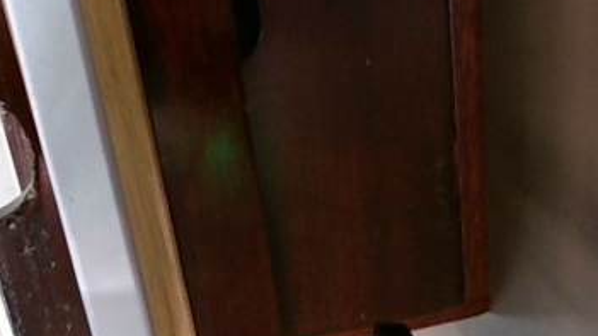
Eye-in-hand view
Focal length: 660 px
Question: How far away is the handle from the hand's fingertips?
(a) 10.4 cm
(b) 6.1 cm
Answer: b

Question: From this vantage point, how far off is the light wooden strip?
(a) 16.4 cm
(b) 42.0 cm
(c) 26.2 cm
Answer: a

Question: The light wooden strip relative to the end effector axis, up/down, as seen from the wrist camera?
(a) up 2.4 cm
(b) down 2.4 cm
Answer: a

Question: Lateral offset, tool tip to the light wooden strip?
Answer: left 0.8 cm

